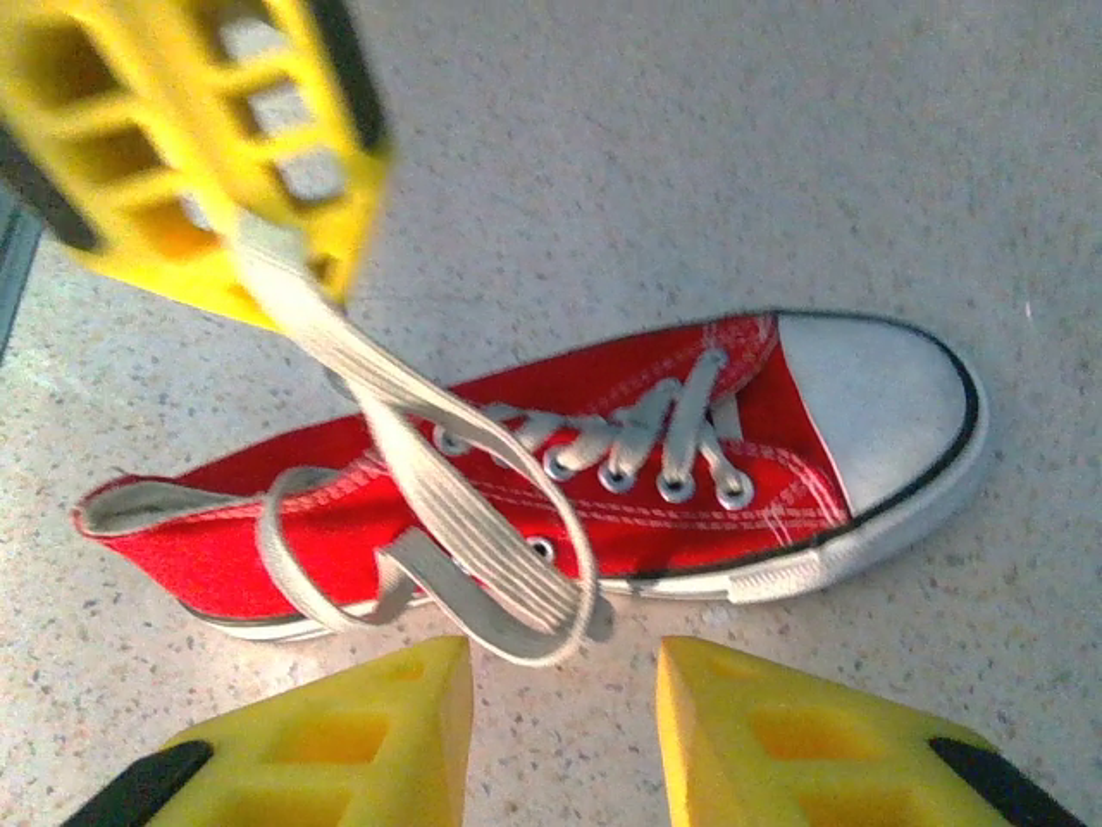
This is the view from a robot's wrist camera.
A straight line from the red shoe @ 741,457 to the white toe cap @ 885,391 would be 0.04 metres long.
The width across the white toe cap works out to 0.04 metres.
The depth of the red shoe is 0.18 metres.
